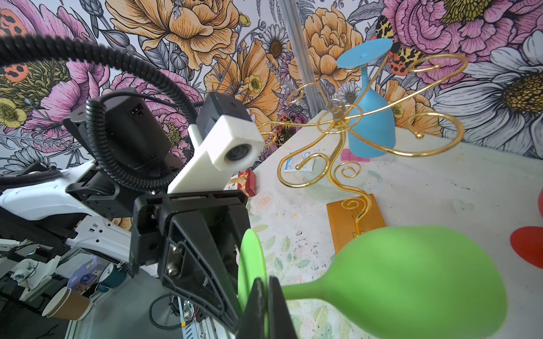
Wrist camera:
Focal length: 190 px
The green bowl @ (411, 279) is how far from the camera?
12.1 centimeters.
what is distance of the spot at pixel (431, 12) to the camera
41.5 centimeters.
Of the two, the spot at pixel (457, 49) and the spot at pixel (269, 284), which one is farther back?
The spot at pixel (457, 49).
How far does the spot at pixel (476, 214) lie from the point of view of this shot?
38.2 centimeters.
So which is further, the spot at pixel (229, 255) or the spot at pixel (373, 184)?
The spot at pixel (373, 184).
